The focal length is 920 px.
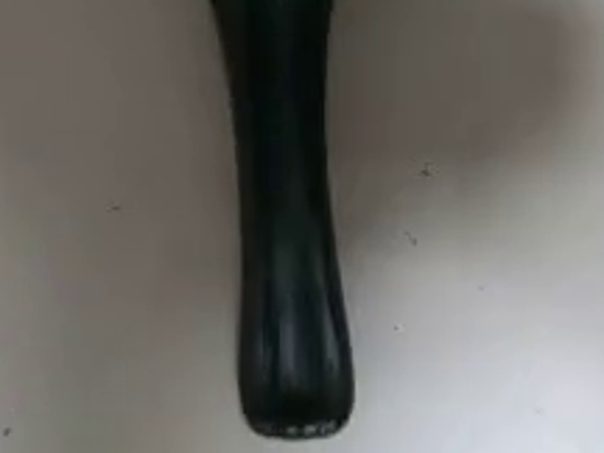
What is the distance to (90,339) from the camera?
18.4 centimetres

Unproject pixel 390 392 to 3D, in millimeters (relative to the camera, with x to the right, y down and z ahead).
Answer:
(17, 33, 187)

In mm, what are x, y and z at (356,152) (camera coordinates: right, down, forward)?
(10, -14, 175)

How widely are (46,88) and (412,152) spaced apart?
7.1 centimetres

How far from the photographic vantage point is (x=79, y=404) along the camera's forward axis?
0.187 m

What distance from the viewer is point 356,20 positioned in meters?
0.169

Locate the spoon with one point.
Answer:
[281,62]

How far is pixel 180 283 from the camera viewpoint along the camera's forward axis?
0.594 feet

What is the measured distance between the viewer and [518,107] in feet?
0.572

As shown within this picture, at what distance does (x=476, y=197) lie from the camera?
0.584 ft

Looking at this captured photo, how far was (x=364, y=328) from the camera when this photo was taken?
183 mm

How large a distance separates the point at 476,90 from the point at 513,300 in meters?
0.042

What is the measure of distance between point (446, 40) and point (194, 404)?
88 millimetres

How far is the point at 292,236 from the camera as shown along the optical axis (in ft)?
0.532

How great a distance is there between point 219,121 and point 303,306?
0.039 m
